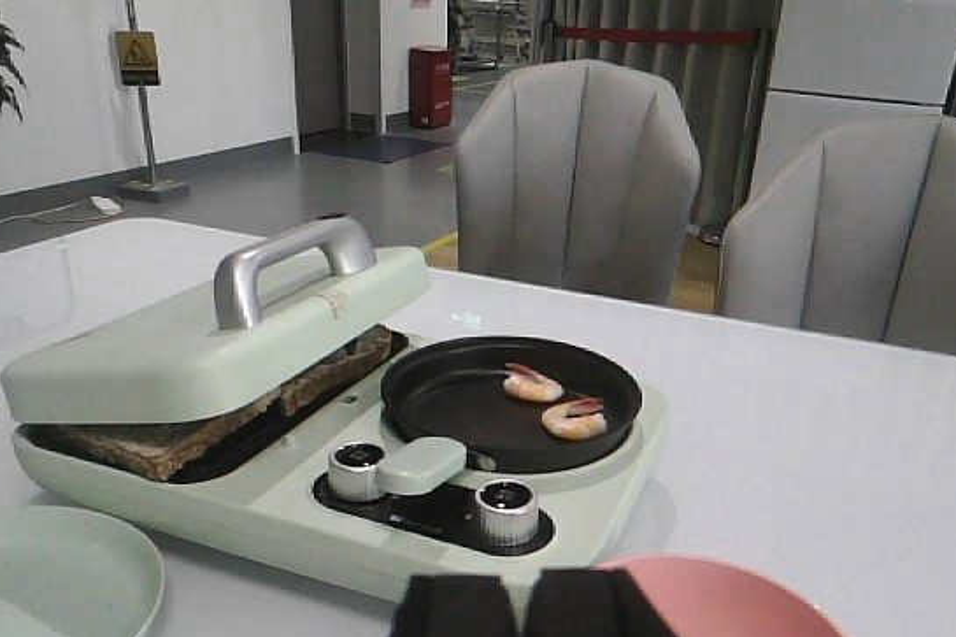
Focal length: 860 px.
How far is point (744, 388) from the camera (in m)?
0.748
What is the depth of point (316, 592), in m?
0.475
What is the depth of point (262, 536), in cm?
44.6
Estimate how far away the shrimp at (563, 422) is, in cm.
53.0
